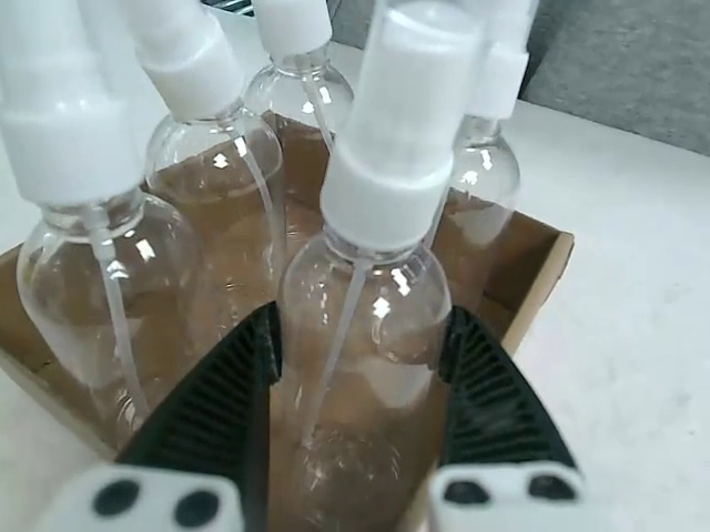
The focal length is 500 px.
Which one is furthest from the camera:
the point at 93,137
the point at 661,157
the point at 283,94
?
the point at 661,157

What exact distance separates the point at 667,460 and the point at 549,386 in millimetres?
49

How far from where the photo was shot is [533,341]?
225 mm

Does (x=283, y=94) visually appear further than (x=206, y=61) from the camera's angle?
Yes

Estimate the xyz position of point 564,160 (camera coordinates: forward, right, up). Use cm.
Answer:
(32.8, 12.9, 6.9)

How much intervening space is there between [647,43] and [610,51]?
0.068 ft

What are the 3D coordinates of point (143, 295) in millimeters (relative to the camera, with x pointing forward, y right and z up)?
(115, -51, -7)

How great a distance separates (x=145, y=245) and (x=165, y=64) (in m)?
0.045

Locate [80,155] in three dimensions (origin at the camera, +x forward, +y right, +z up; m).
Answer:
(0.094, -0.053, 0.021)

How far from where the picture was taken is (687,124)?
0.317 m

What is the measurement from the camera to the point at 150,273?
0.113 metres

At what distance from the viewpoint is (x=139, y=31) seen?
117mm

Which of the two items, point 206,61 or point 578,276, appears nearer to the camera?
point 206,61

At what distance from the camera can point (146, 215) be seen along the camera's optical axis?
0.368 feet

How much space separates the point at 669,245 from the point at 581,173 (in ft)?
0.232

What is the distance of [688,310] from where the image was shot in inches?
9.62

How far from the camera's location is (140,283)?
0.370 feet

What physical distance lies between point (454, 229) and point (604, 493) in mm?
112

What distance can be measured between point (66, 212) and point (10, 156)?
0.014m

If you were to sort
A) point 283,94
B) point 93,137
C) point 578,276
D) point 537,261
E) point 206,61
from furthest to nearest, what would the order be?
point 578,276 → point 537,261 → point 283,94 → point 206,61 → point 93,137

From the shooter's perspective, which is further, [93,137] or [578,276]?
[578,276]

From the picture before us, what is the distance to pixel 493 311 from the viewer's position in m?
0.225

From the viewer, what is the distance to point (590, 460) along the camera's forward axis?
0.619 ft
